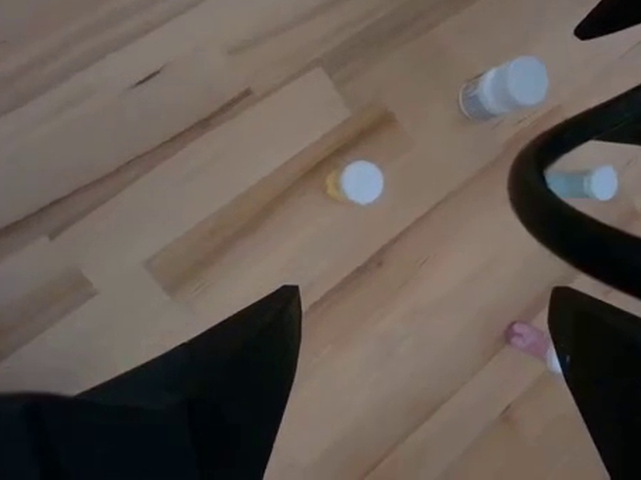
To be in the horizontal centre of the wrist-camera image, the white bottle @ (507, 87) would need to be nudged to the left.
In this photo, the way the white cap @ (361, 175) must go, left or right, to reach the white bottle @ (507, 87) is right.
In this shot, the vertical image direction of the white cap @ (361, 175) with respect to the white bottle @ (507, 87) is down.
